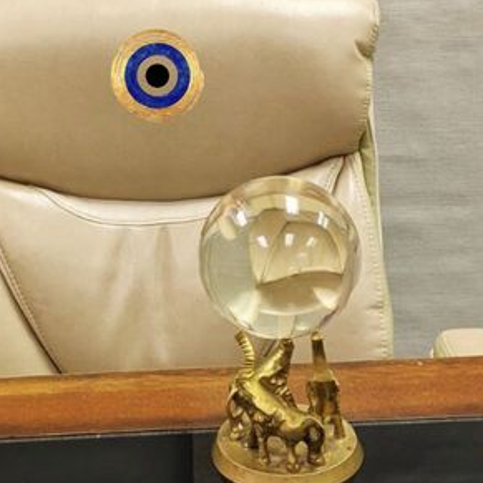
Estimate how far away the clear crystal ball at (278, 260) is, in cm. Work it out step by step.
Opposite edges: (278, 177), (278, 341)
Actual size ≈ 15.1 cm
Size in pixels = 341 − 177 = 164 px
Focal length ≈ 1290 px
Depth = focal length × actual size ÷ size in pixels = 1290 × 15.1 ÷ 164 = 118.8 cm
